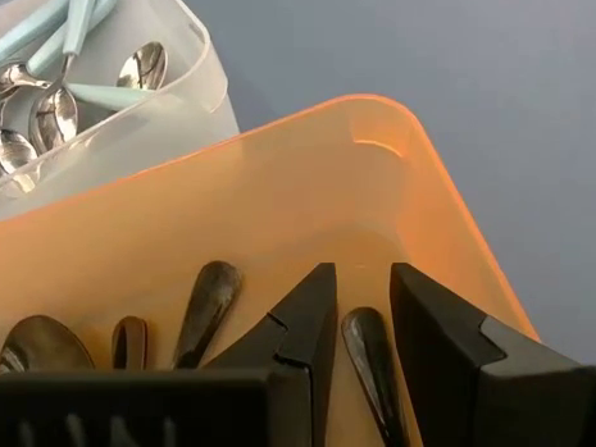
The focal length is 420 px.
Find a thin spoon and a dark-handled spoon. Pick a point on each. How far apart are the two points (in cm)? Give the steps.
Thin spoon: pixel (42, 346), depth ~ 13.6 cm
Dark-handled spoon: pixel (362, 327), depth ~ 14.4 cm
Gap across the image ~ 10.7 cm
Depth gap = 14.4 - 13.6 = 0.8 cm
Total distance = sqrt(gap across the image**2 + depth gap**2) = sqrt(10.7**2 + 0.8**2) = 10.7 cm
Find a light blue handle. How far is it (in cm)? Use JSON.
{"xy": [45, 18], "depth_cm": 26.6}
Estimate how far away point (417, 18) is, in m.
0.228
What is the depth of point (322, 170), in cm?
13.9
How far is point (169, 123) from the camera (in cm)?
14.6
